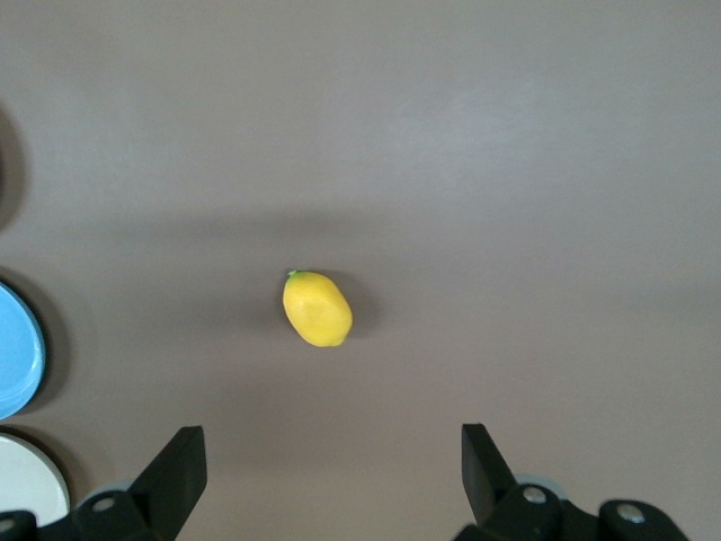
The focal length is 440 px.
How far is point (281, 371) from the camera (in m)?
0.524
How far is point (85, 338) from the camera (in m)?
0.530
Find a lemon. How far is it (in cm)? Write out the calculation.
Position in the image: (317, 307)
Edge pixels: (290, 272), (341, 343)
Size in pixels = √((341 - 290)² + (343 - 272)²) = 87 px
Actual size ≈ 9.3 cm
Distance from the camera = focal length × actual size / size in pixels = 440 × 9.3 / 87 = 47.0 cm
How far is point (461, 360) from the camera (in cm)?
50.7
